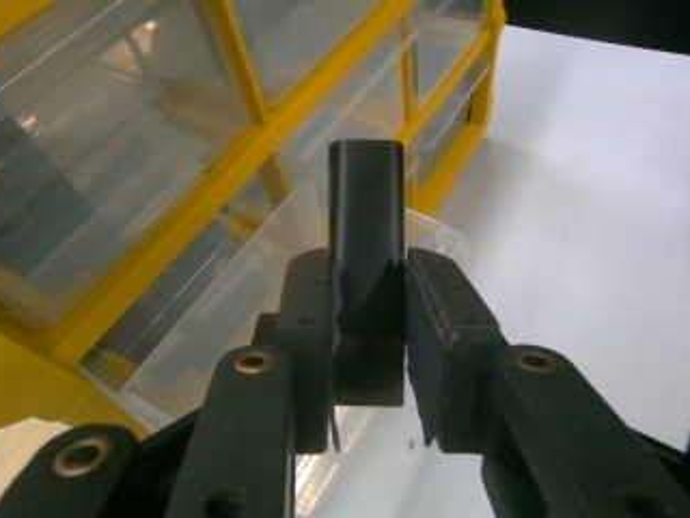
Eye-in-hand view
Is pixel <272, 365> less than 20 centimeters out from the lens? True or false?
true
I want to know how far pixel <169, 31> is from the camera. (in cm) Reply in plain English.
Pixel <169, 31> has a depth from the camera of 14.7 centimeters.
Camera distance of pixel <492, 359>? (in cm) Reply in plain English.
From the lens, pixel <492, 359> is about 7.4 centimeters away.
